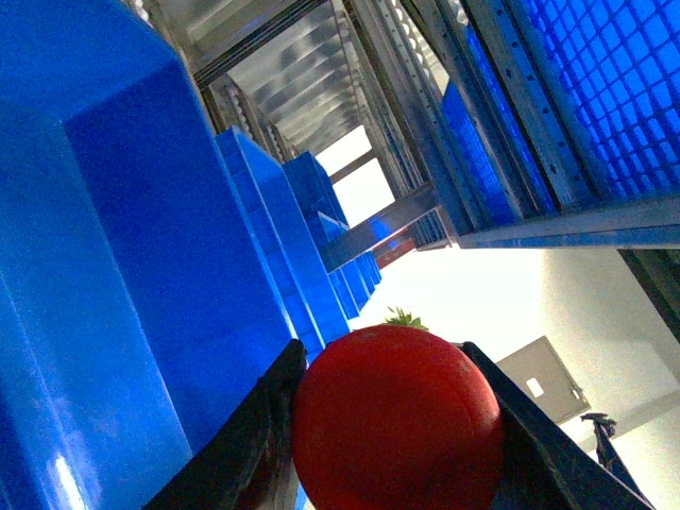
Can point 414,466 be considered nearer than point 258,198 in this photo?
Yes

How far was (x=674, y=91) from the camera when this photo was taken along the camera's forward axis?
0.983 ft

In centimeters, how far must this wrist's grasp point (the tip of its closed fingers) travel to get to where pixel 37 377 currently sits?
13.5

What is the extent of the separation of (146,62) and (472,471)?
1.762 ft

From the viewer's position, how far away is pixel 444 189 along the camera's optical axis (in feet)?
3.124

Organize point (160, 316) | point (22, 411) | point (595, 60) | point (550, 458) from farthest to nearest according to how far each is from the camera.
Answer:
point (160, 316) > point (595, 60) > point (22, 411) > point (550, 458)

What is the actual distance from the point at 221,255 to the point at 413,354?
43.7cm

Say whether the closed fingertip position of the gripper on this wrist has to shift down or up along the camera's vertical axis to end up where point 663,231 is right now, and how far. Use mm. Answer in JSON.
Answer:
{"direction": "up", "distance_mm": 38}

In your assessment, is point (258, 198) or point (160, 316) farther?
point (258, 198)

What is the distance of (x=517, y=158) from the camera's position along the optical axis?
23.88 inches

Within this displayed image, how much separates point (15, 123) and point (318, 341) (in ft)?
1.457

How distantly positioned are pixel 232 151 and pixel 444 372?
620 mm

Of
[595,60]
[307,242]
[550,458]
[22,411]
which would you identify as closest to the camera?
[550,458]

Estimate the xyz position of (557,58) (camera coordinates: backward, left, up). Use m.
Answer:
(-0.423, -0.220, 0.202)

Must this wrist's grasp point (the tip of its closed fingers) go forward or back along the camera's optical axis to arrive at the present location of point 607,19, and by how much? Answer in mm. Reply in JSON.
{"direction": "forward", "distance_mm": 230}

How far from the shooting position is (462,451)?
0.231 ft

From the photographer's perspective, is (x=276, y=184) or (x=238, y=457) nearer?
(x=238, y=457)

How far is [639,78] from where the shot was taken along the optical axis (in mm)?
325

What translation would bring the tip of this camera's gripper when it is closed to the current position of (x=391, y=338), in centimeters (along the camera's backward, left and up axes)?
(2.3, -0.1, 0.7)

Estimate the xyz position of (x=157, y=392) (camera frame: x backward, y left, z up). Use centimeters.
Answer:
(-47.6, 20.4, -15.0)

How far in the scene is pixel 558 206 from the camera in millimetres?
474

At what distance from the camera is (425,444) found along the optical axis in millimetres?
70

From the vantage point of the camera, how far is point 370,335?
0.263ft

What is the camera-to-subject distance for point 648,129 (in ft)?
1.116

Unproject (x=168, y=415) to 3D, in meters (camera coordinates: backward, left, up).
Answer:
(-0.476, 0.193, -0.177)

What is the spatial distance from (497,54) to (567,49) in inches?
2.83

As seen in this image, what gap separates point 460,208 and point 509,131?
1.174 ft
